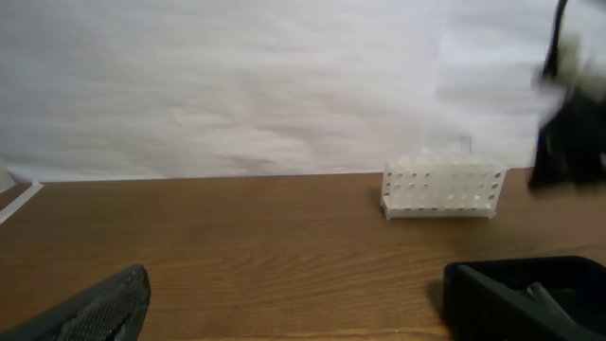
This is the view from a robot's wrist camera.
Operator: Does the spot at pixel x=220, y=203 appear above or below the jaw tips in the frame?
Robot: In the frame, the spot at pixel x=220, y=203 is above the jaw tips.
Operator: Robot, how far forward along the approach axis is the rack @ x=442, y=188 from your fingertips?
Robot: Still 0.363 m.
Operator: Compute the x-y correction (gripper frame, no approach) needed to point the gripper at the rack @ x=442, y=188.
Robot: Shift 0.208 m right and 0.165 m down.
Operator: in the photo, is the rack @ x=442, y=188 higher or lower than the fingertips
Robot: The rack @ x=442, y=188 is higher in the photo.
